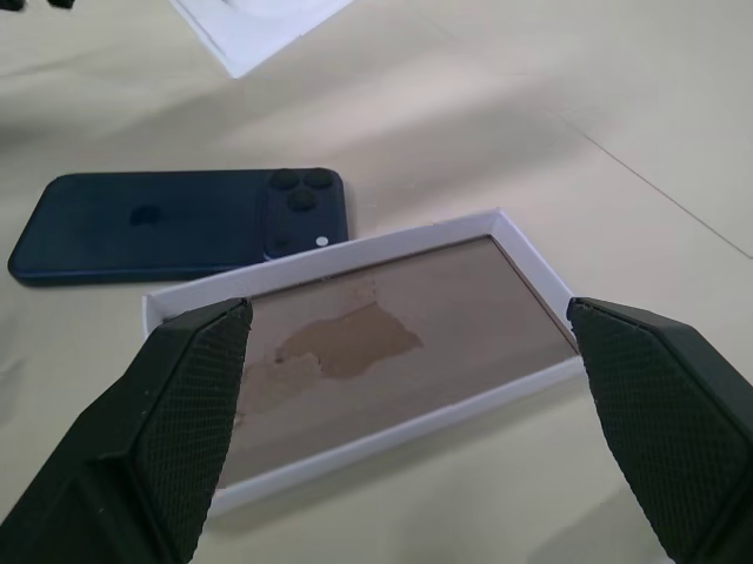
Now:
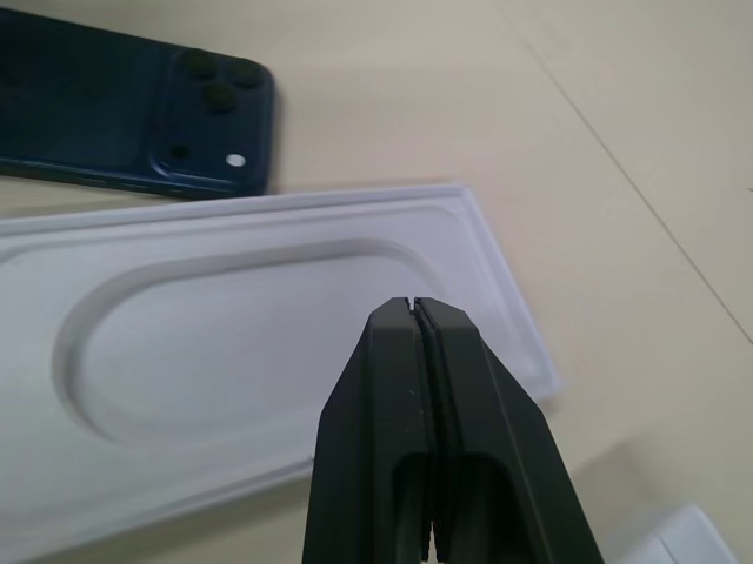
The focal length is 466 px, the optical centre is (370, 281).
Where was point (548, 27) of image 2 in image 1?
[563, 81]
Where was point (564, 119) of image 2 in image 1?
[592, 151]
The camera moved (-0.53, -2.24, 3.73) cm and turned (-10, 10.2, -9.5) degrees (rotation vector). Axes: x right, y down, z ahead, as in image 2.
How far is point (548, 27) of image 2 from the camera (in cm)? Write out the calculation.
In image 1: (563, 81)
Lens distortion: small
Corrected for the turn = (563, 81) rotated by (10, -10.2, 9.5) degrees = (521, 23)
Shift in x = 521 - 548 = -27 px
Pixels from centre = 521 - 370 = 151 px
Depth = (focal length * move right - pixels from centre * move ahead) / shift = (466 * (-0.53) - 151 * 3.73) / (-27) = (-246.98 - 563.23) / (-27) = -810.21 / (-27) = 30.0 cm
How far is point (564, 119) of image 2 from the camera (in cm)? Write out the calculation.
In image 1: (592, 151)
Lens distortion: small
Corrected for the turn = (592, 151) rotated by (10, -10.2, 9.5) degrees = (531, 103)
Shift in x = 531 - 564 = -33 px
Pixels from centre = 531 - 370 = 161 px
Depth = (focal length * move right - pixels from centre * move ahead) / shift = (466 * (-0.53) - 161 * 3.73) / (-33) = (-246.98 - 600.53) / (-33) = -847.51 / (-33) = 25.7 cm
